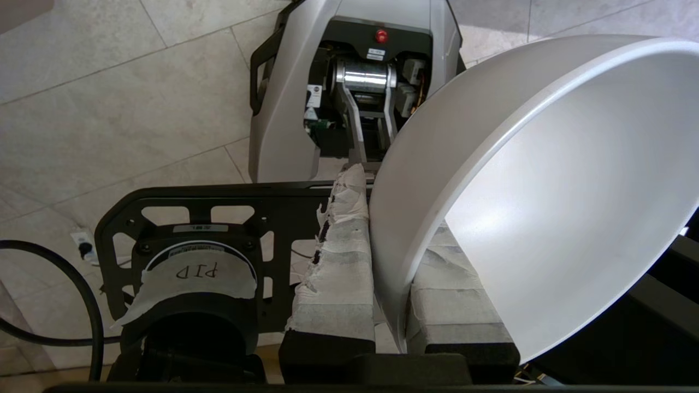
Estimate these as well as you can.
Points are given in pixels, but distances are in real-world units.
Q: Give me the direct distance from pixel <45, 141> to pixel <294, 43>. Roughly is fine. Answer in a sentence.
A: The distance from pixel <45, 141> to pixel <294, 43> is 84 centimeters.
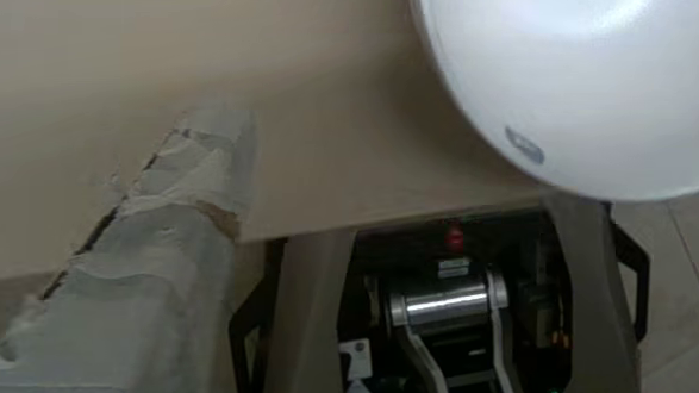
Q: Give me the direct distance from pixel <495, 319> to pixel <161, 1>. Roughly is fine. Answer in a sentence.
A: The distance from pixel <495, 319> to pixel <161, 1> is 91 centimeters.
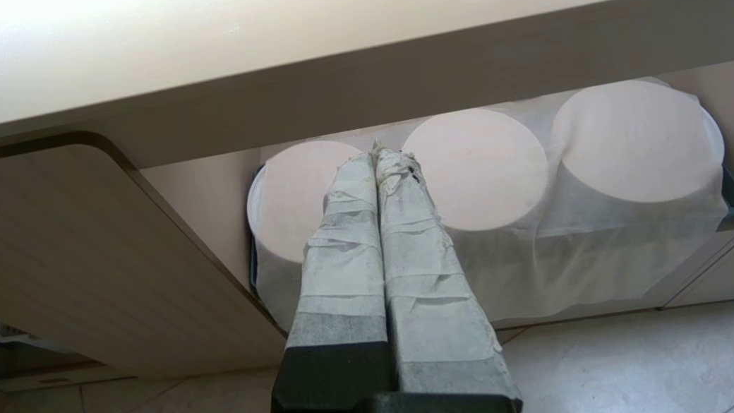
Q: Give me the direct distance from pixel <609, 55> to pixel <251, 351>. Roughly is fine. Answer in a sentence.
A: The distance from pixel <609, 55> to pixel <251, 351> is 86 centimeters.
